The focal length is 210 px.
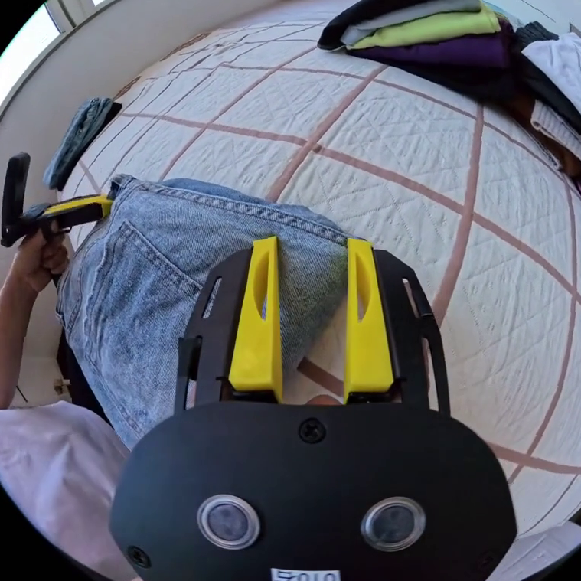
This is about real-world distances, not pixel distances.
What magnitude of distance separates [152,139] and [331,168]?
1.130ft

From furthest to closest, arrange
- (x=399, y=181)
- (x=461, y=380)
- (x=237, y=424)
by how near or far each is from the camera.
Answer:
(x=399, y=181), (x=461, y=380), (x=237, y=424)

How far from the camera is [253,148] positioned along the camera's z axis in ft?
0.717

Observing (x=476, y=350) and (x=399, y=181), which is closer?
(x=476, y=350)

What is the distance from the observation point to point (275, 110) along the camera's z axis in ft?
0.759

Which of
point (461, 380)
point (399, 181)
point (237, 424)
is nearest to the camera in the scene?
point (237, 424)

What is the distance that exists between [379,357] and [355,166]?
0.632ft

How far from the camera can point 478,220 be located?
146 mm

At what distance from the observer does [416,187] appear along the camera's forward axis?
167mm

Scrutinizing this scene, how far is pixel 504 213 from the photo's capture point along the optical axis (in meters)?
0.139

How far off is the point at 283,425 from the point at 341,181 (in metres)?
0.200

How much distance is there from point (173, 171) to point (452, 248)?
0.341m

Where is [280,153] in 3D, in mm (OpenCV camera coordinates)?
(-15, -151, 208)

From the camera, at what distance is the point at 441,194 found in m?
0.160

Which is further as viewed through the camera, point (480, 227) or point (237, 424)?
point (480, 227)

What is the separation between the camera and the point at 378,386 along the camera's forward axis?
6.1 centimetres

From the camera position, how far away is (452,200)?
0.512 ft

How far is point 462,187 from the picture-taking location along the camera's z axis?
0.156 metres

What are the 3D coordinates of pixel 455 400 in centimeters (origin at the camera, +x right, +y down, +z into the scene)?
(12.6, 9.1, 12.4)

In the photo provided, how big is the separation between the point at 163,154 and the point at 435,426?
40.7 cm

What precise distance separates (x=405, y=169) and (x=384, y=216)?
0.065 m

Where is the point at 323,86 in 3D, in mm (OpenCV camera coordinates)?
(39, -307, 228)
